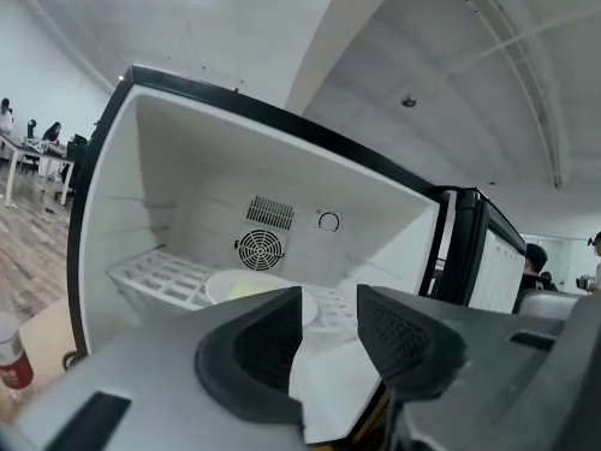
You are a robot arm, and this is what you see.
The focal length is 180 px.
the round fan grille width (real):
8.1 cm
